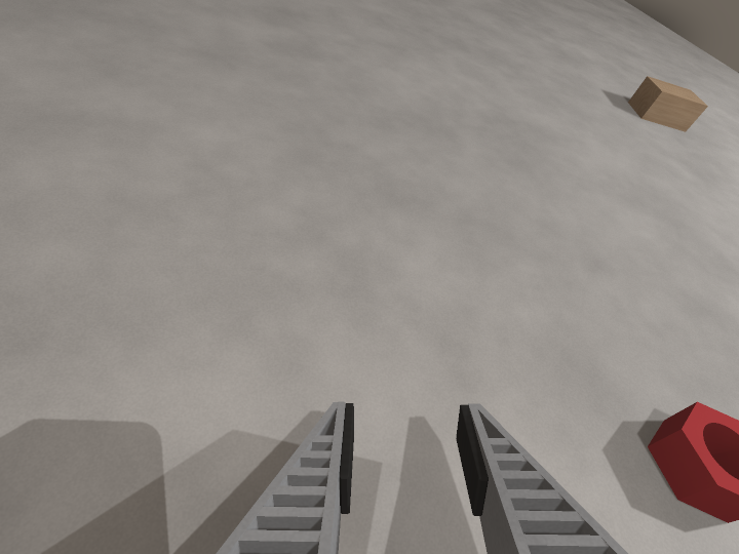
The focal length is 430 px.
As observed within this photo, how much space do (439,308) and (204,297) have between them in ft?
0.305

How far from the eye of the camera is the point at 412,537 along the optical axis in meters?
0.121

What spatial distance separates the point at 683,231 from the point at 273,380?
28.6 cm

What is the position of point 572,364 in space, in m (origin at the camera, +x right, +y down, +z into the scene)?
(0.085, 0.037, 0.181)

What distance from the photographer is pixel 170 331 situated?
0.143 m

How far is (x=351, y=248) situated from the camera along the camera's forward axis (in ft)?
0.630

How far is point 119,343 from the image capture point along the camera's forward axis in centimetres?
13.6

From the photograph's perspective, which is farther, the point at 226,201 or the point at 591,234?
the point at 591,234

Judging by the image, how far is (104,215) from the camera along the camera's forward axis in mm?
168

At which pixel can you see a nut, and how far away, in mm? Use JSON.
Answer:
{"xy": [696, 463], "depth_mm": 146}

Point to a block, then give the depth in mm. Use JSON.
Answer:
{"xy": [666, 104], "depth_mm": 406}

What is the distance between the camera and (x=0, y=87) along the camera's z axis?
20.2 cm

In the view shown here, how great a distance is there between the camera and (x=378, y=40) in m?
0.371

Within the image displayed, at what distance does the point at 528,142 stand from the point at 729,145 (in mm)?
277

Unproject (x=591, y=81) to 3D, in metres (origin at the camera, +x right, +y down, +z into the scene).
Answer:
(0.234, -0.206, 0.456)

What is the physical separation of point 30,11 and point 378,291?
26.8 centimetres

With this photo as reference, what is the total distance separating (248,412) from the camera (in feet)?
0.434

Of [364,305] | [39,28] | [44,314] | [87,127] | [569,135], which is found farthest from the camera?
[569,135]

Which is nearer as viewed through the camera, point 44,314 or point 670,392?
point 44,314
